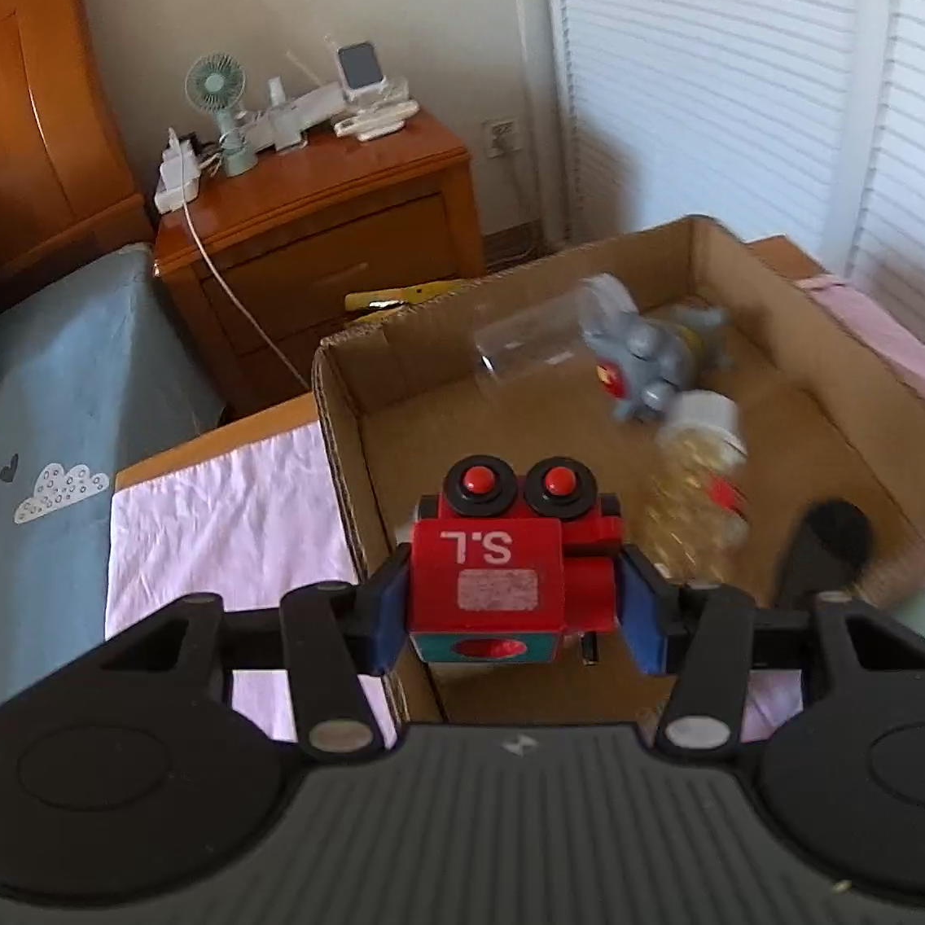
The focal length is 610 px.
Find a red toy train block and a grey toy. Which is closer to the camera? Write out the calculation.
Red toy train block: pixel (510, 563), depth ≈ 13.1 cm
Grey toy: pixel (650, 361), depth ≈ 30.1 cm
Comparison: 13.1 < 30.1
Closer to the camera: red toy train block
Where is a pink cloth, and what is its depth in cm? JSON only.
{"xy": [243, 526], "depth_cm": 32.9}
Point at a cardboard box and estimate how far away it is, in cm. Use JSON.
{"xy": [831, 423], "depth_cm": 30.6}
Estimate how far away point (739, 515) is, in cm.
23.7
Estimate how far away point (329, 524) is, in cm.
32.4
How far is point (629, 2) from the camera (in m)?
0.818
